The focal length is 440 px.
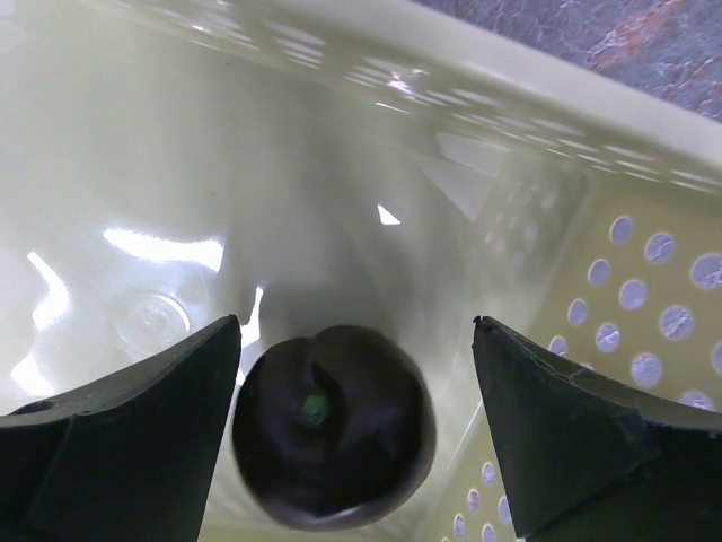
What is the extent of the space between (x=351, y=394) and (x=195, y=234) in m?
0.07

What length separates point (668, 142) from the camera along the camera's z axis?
2.43 inches

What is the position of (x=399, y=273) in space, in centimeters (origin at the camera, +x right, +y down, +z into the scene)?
(1.4, 0.0, 15.6)

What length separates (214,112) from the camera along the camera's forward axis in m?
0.13

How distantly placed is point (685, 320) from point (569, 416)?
5.0 cm

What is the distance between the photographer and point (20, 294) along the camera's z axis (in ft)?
0.48

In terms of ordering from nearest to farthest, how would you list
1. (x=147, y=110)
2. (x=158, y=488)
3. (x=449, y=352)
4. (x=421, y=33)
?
1. (x=421, y=33)
2. (x=158, y=488)
3. (x=147, y=110)
4. (x=449, y=352)

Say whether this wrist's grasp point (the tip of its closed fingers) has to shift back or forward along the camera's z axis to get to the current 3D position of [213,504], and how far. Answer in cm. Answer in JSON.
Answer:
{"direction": "forward", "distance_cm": 4.3}

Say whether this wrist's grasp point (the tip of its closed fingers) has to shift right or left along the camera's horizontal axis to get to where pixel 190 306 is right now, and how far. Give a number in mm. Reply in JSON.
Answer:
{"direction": "left", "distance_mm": 58}

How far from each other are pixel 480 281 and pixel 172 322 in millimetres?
111

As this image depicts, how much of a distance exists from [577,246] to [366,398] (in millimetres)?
87

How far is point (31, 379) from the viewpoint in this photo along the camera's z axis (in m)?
0.16

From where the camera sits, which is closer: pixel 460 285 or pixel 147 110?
pixel 147 110

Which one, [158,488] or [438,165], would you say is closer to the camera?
[158,488]

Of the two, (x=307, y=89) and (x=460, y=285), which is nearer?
(x=307, y=89)

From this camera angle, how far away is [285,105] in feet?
0.43

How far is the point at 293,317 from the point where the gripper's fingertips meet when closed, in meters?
0.02

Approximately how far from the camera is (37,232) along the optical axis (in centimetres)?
14.0

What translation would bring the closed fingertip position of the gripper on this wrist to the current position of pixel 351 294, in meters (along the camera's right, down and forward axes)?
(-0.002, -0.009, 0.007)

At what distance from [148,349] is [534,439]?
13.1 centimetres

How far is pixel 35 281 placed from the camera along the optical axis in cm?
14.6

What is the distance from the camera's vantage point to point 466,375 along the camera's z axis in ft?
0.57

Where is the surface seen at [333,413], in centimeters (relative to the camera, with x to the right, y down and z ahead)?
(-0.8, 4.3, 13.3)

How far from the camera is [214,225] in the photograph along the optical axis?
0.470ft

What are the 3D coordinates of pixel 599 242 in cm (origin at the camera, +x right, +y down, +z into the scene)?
(7.6, -1.0, 14.0)

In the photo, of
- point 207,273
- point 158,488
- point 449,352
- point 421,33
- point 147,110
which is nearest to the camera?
point 421,33

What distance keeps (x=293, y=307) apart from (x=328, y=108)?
0.223 feet
